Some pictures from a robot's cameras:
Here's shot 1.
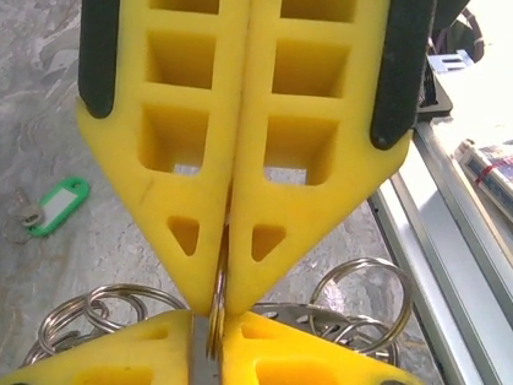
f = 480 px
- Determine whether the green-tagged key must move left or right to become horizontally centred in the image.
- right
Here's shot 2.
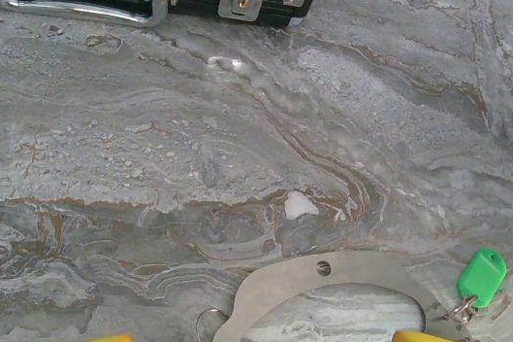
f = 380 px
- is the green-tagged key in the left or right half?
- right
